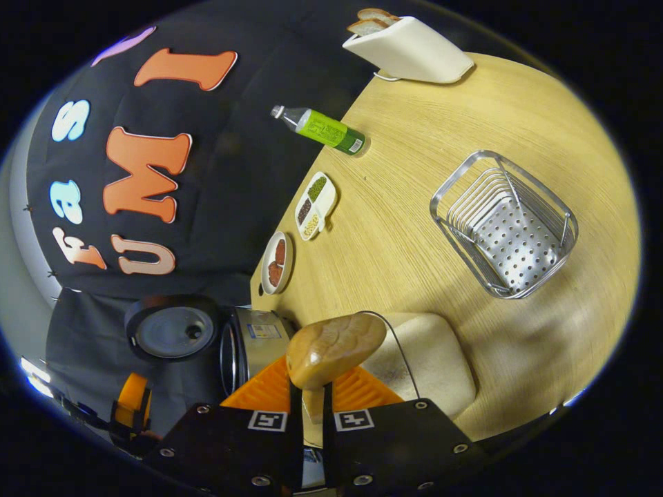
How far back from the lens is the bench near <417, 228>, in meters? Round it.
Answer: ~0.29 m
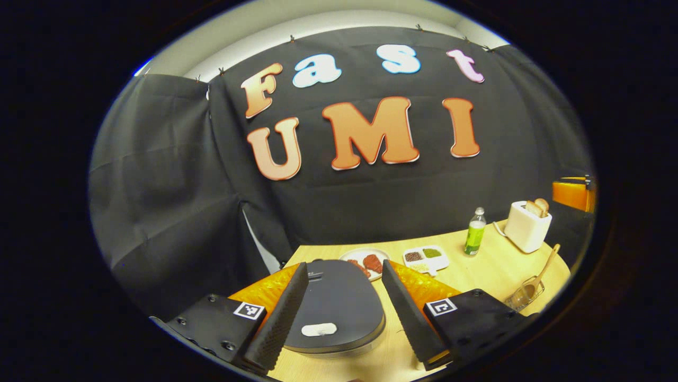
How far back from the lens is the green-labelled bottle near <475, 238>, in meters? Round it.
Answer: ~0.42 m
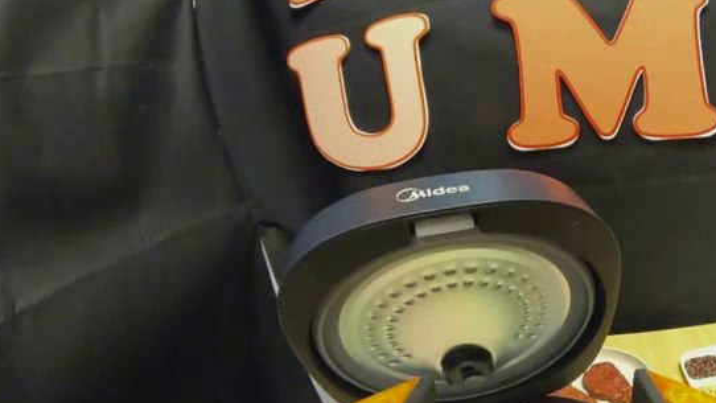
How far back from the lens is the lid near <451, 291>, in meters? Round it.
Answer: ~0.26 m
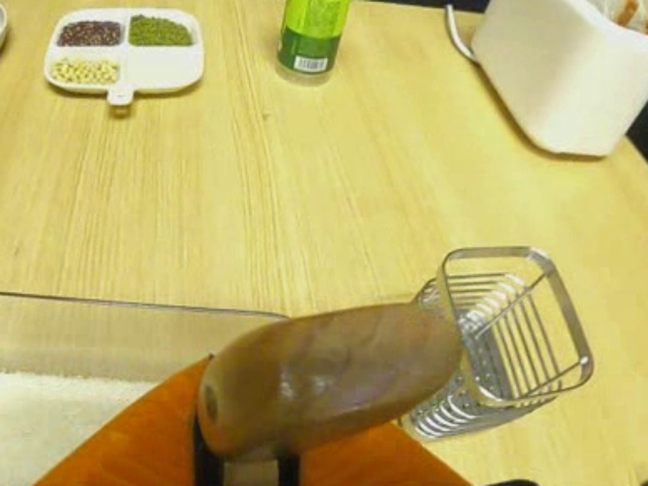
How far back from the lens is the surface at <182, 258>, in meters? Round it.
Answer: ~0.37 m
